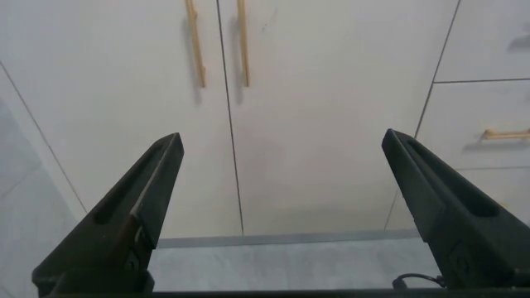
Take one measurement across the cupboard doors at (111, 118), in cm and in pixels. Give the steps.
Actual size ≈ 38.7 cm
Endpoints: (35, 120), (228, 115)
Apparent size = √((228 - 35)² + (120 - 115)²) = 193 px
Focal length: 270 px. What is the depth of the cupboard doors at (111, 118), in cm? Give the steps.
Depth = focal length · actual size / apparent size = 270 · 38.7 / 193 = 54.1 cm
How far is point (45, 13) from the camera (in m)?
0.431
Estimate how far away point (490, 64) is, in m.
0.502
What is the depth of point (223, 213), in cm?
70.1
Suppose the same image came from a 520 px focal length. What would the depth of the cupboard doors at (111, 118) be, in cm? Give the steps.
Depth = focal length · actual size / apparent size = 520 · 38.7 / 193 = 104.3 cm
